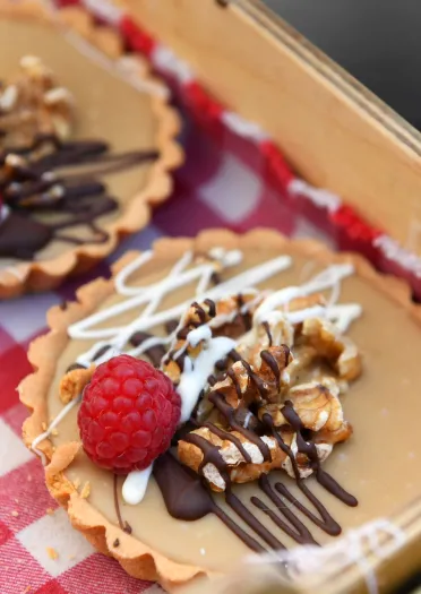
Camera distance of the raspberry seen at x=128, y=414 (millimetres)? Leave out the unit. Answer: 259
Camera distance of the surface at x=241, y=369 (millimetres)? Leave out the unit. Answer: 272
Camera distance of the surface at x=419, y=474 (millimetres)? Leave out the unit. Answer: 274
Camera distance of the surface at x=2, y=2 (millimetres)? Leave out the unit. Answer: 372
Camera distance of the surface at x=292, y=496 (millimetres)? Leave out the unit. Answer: 270
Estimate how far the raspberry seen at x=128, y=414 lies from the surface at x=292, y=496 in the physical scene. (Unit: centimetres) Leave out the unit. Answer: 3.8
